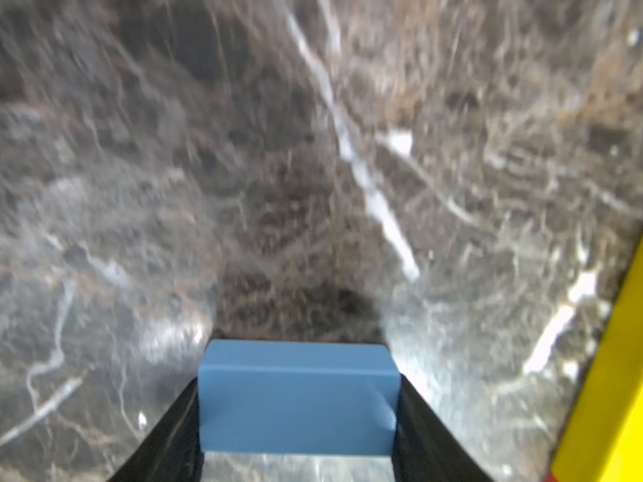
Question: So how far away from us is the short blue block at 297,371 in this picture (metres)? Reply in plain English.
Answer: The depth of the short blue block at 297,371 is 0.081 m.

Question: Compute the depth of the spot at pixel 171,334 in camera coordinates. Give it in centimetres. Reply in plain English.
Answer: The spot at pixel 171,334 lies at roughly 8.8 cm from the camera.

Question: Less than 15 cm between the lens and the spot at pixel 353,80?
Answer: yes

